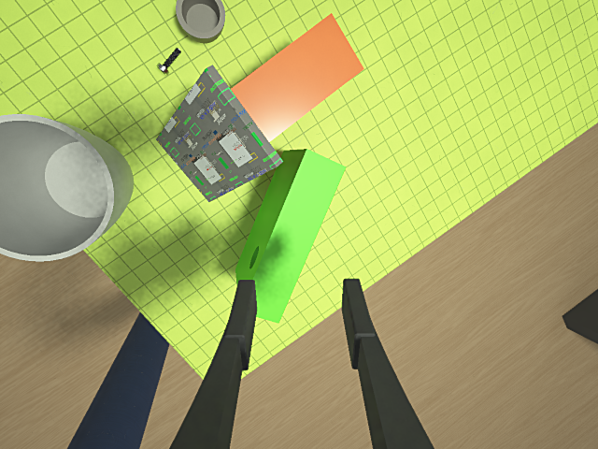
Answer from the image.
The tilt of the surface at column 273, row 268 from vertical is 90°.
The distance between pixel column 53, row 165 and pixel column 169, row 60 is 139mm.
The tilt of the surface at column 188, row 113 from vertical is 31°.
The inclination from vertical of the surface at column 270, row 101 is 90°.
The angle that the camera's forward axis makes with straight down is 17°.
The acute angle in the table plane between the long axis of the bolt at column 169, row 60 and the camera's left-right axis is 48°.
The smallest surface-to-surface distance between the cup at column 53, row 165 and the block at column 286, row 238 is 108mm.
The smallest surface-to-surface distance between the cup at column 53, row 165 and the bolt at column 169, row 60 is 79mm.
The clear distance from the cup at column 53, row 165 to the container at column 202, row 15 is 114mm.
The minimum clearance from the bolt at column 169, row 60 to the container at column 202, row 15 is 14mm.
